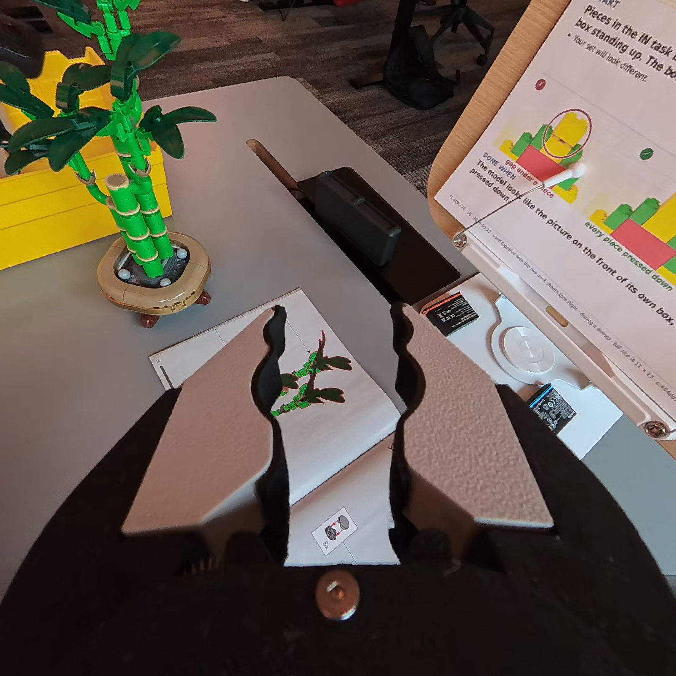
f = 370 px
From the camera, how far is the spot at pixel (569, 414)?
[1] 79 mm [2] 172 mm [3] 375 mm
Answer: [3]
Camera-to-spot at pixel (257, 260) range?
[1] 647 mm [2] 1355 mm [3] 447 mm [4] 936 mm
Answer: [3]
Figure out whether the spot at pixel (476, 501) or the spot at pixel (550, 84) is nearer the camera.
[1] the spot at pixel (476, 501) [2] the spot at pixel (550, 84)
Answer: [1]
